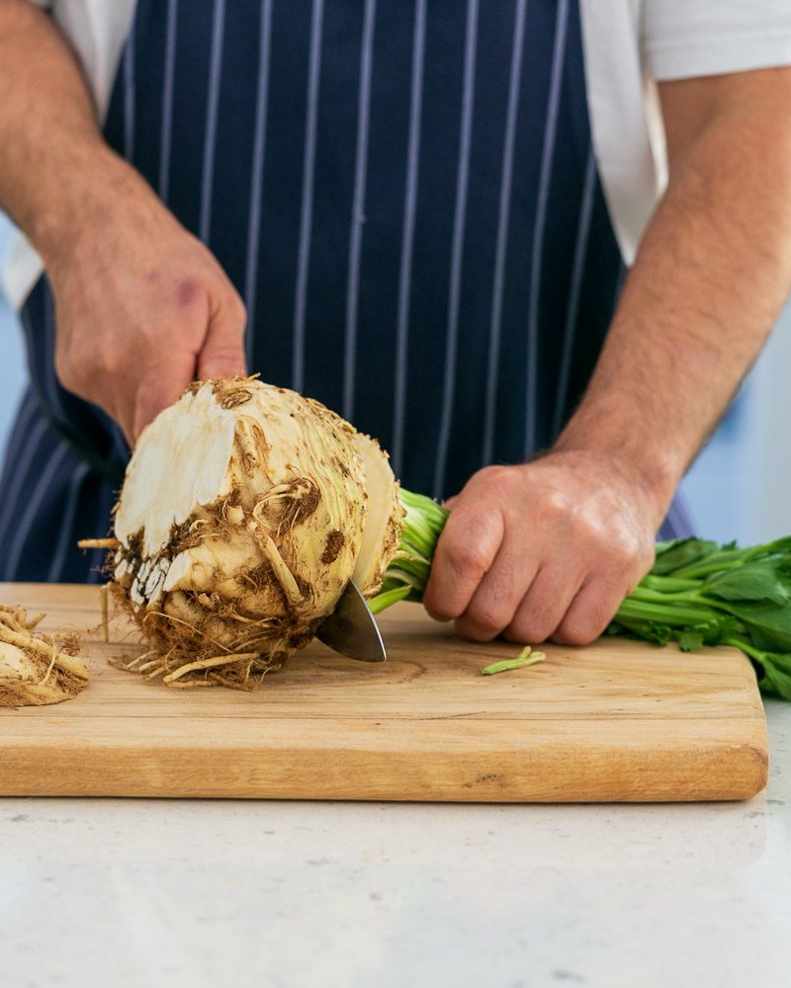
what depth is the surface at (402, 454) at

Roughly 103.7 cm

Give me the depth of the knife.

Roughly 81.9 cm

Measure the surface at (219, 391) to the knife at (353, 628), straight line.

Roughly 11.0 cm

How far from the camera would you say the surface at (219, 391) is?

Roughly 80.5 cm

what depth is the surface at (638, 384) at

Roughly 92.3 cm

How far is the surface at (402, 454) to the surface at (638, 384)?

Roughly 15.9 cm

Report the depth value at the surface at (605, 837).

Roughly 68.4 cm

